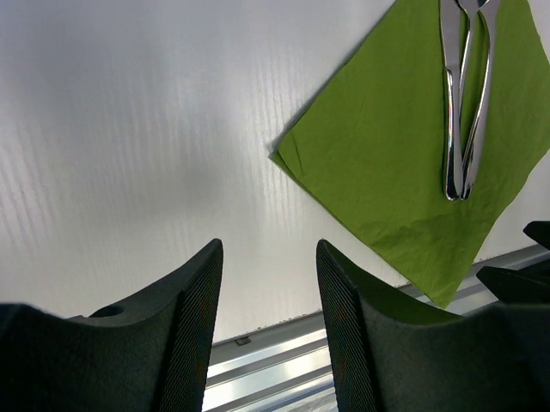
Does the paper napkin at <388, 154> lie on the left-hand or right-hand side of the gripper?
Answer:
Right
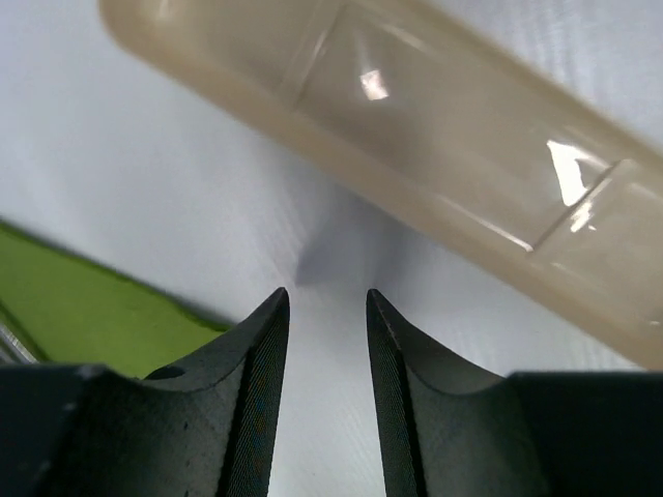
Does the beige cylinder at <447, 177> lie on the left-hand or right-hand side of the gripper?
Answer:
Right
